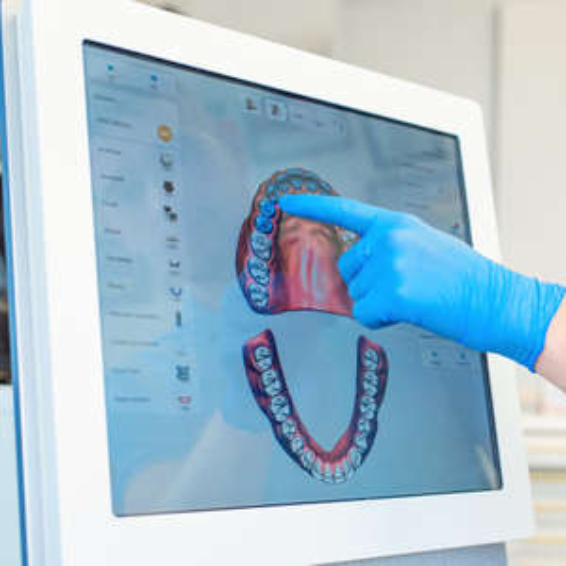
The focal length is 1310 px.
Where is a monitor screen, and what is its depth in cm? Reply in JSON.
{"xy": [265, 299], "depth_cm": 88.0}
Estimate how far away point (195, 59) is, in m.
0.869
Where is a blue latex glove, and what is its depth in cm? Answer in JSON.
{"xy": [434, 282], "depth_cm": 91.9}
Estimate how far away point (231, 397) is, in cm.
84.7
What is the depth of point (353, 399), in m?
0.918
